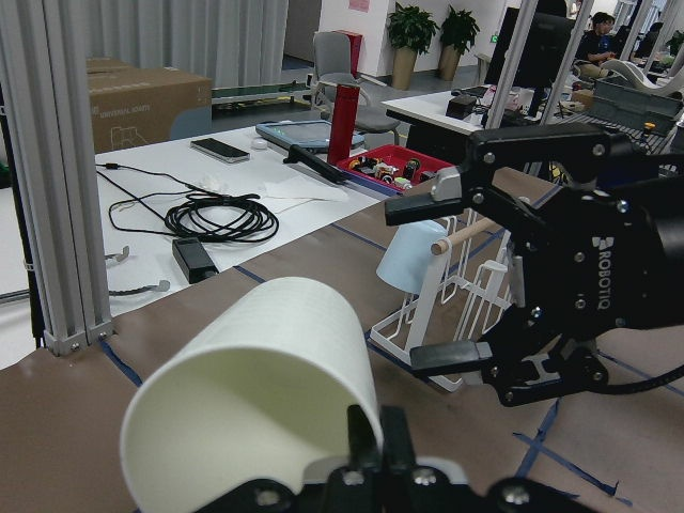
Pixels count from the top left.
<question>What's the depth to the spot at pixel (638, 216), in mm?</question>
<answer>Roughly 231mm.</answer>
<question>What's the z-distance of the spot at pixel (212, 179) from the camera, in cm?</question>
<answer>Roughly 119.1cm.</answer>
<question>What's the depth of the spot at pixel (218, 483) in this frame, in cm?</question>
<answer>Roughly 16.4cm.</answer>
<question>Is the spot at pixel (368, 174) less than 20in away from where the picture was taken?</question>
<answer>No.</answer>
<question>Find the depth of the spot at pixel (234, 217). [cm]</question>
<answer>Roughly 105.3cm.</answer>
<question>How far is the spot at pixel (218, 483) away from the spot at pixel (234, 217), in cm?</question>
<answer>Roughly 92.4cm.</answer>
